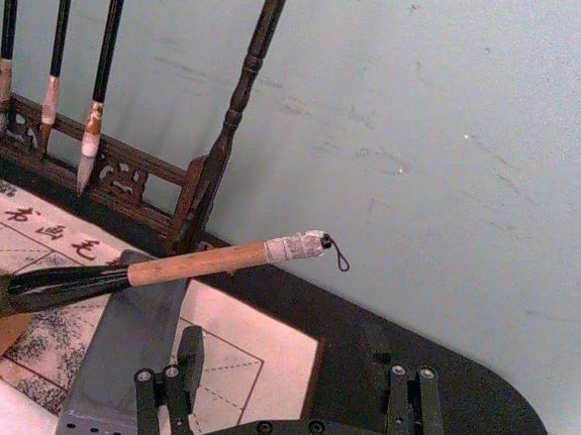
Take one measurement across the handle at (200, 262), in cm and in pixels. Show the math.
True size ≈ 11.0 cm
Opposite edges: (129, 274), (321, 242)
Size in pixels = sqrt((321 - 129)^2 + (274 - 242)^2) = 195 px
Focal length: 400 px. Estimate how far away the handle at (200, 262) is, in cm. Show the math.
Depth = focal length * true size / size in pixels = 400 * 11.0 / 195 = 22.6 cm
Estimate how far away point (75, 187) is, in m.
0.331
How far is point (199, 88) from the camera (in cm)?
40.8
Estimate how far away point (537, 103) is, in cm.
33.1
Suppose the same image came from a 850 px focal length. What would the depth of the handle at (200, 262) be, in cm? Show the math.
Depth = focal length * true size / size in pixels = 850 * 11.0 / 195 = 47.9 cm
